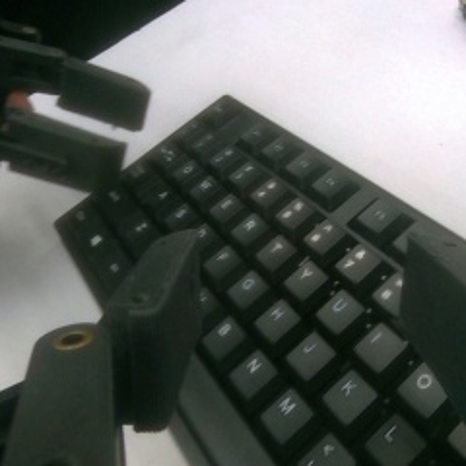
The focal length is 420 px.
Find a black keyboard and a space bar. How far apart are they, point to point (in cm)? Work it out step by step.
Black keyboard: pixel (313, 393), depth ≈ 14.1 cm
Space bar: pixel (226, 437), depth ≈ 14.0 cm
Offset across the image ≈ 3.3 cm
Depth offset = 14.1 - 14.0 = 0.1 cm
Total distance = √(offset across the image² + depth offset²) = √(3.3² + 0.1²) = 3.3 cm
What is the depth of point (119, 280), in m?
0.192
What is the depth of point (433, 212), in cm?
19.5
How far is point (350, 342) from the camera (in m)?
0.149
